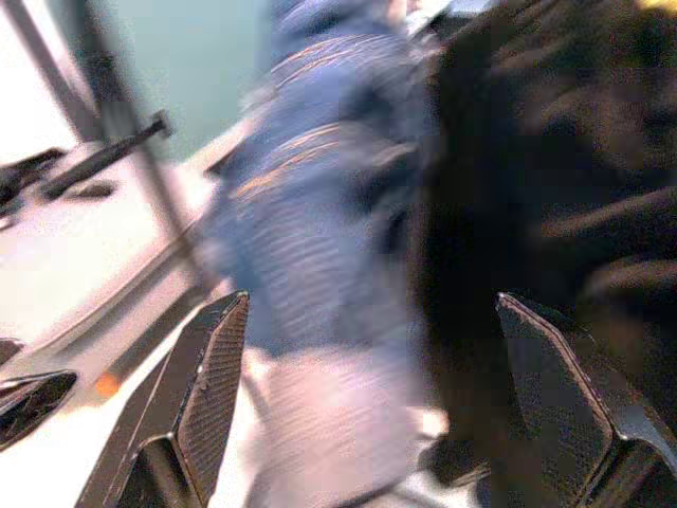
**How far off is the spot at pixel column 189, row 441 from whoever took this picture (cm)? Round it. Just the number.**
7

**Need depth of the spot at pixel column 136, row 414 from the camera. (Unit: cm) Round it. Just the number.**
7

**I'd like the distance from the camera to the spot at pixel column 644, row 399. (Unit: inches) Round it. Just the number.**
3

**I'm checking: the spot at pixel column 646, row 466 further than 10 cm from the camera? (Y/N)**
N

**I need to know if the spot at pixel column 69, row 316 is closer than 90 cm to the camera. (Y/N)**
Y

